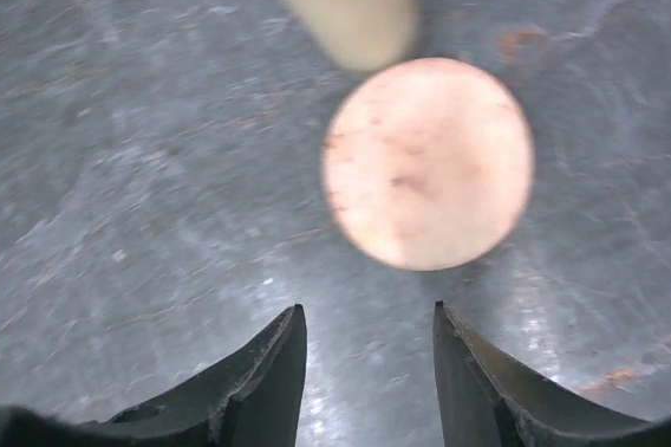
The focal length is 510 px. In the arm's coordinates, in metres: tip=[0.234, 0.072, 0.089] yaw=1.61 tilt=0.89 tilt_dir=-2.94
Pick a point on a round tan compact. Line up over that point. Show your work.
Round tan compact: pixel (427, 157)
Spot straight below the gripper: (406, 296)
Gap right in the image ≈ 0.010 m
Gap up in the image ≈ 0.059 m
Image right, in the arm's axes = (cos(yaw), sin(yaw)) = (cos(1.61), sin(1.61)) = (-0.039, 0.999)
Image up, in the arm's axes = (-sin(yaw), cos(yaw)) = (-0.999, -0.039)
Move = gap right × image right + gap up × image up = 0.010 × (-0.039, 0.999) + 0.059 × (-0.999, -0.039) = (-0.059, 0.008) m
Target = tip + move = (0.234, 0.072) + (-0.059, 0.008) = (0.175, 0.080) m
Distance to move = √((-0.059)² + 0.008²) = 0.060 m
Lined up before the move (within 0.02 m)? 0.060 ≥ 0.02, so no
